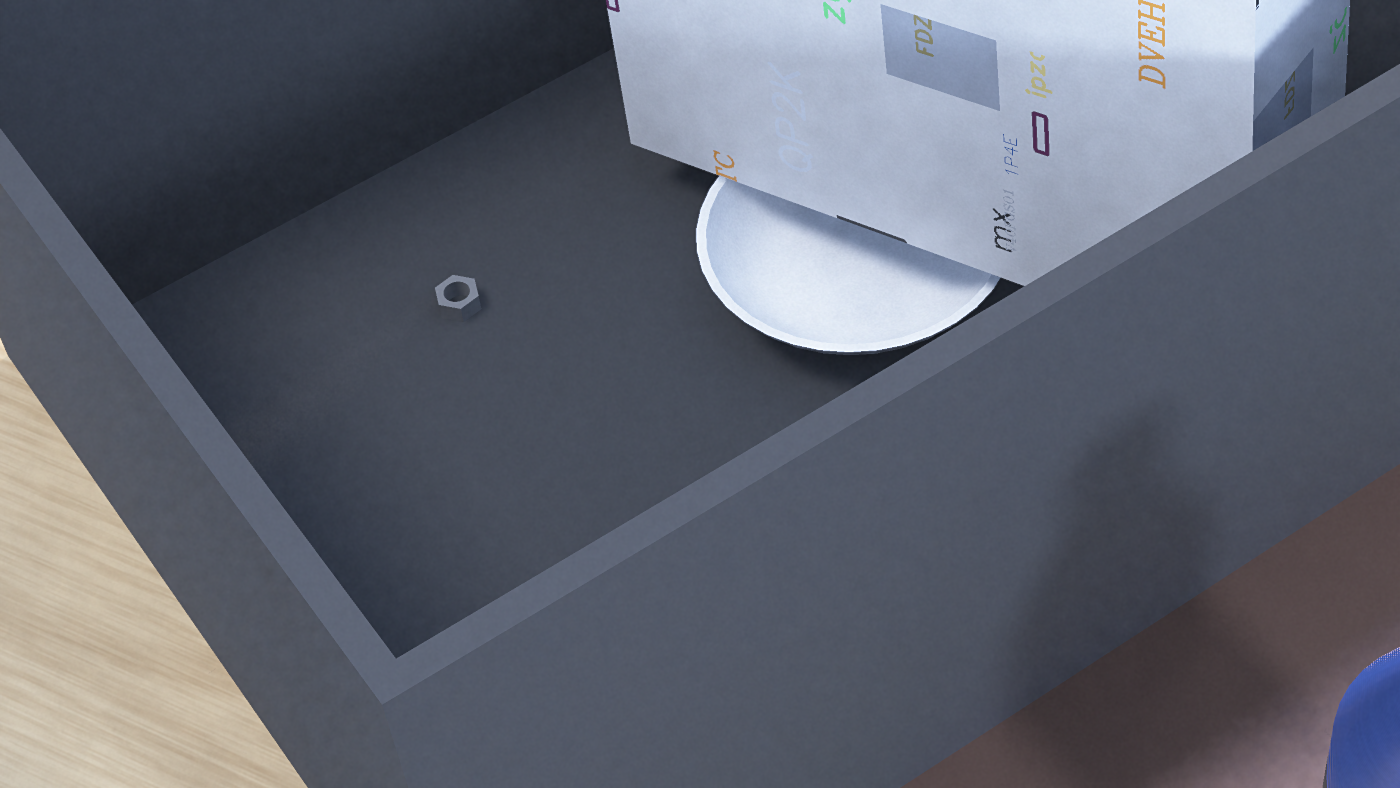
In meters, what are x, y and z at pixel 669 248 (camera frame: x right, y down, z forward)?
(-0.010, -0.047, 0.910)

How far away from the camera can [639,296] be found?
2.947 ft

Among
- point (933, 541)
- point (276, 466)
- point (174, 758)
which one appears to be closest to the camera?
point (933, 541)

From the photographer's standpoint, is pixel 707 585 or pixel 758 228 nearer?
pixel 707 585

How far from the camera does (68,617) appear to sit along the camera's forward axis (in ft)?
2.763

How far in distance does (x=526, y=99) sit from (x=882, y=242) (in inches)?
5.52

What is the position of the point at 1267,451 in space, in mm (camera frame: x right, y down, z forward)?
(156, 16, 779)

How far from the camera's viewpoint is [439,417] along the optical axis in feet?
2.868

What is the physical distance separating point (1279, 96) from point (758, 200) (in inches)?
7.98

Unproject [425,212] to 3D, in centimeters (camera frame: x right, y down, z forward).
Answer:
(-9.0, -5.9, 92.9)

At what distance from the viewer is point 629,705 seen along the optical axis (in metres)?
0.670

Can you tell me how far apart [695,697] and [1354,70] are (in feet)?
1.122

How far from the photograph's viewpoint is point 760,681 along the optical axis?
0.699 metres

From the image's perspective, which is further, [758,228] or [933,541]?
[758,228]

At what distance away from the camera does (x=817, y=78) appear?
2.746ft

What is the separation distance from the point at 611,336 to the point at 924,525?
21.6 cm

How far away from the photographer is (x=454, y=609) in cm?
82.9

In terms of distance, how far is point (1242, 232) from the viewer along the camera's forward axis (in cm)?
69.5

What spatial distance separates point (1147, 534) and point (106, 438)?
290mm

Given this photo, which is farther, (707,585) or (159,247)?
(159,247)

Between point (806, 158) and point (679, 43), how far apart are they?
0.052 m

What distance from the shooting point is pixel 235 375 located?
89.2 centimetres

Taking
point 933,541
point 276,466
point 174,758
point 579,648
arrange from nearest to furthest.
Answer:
point 579,648 → point 933,541 → point 174,758 → point 276,466
